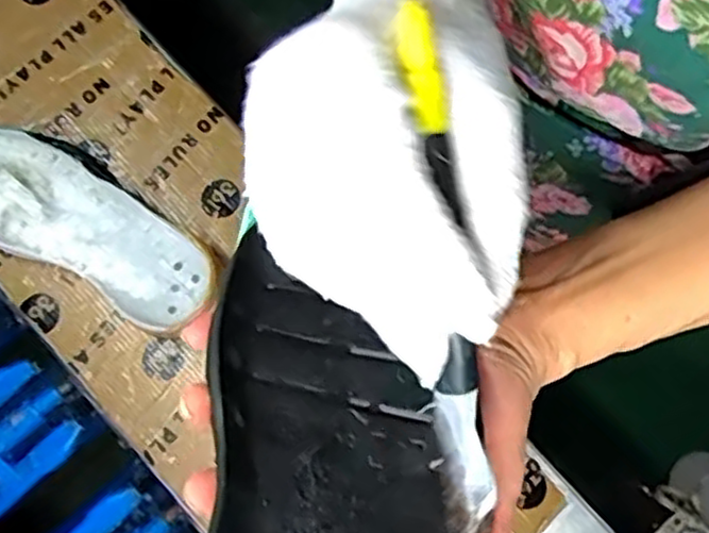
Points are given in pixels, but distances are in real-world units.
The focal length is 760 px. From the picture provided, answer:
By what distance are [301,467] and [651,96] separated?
176mm

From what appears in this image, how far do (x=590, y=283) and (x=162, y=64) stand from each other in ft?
1.578

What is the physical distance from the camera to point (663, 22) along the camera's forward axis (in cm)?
22.4

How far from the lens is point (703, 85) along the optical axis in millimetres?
233

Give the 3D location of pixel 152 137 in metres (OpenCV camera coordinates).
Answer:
(-0.176, -0.114, 0.665)

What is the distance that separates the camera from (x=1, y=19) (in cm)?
68.4

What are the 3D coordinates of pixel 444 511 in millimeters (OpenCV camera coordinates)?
(30, 81, 259)

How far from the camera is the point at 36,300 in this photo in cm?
64.1

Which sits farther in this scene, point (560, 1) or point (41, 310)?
point (41, 310)

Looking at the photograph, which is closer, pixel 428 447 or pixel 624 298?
pixel 428 447

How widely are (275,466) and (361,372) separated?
0.165ft

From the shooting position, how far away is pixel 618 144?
14.79 inches

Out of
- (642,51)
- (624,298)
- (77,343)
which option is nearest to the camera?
(642,51)

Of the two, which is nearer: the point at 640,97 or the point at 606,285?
the point at 640,97

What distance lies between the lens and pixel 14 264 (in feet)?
2.102

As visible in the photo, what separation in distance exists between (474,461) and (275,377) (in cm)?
8.1

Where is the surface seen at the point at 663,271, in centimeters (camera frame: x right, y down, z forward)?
(13.1, 0.2, 32.0)

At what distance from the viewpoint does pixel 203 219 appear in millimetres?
649

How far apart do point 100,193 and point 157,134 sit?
0.075m

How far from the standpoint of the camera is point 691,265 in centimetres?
31.9

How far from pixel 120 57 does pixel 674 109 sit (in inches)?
21.42

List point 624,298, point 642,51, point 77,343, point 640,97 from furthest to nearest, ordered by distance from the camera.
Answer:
point 77,343 > point 624,298 > point 640,97 > point 642,51

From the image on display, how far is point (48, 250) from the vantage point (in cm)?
61.4
